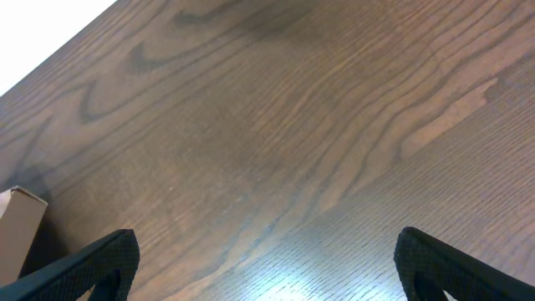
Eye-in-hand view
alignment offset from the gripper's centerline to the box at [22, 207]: 27.4 cm left, then 11.4 cm down
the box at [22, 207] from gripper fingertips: 34.4 cm
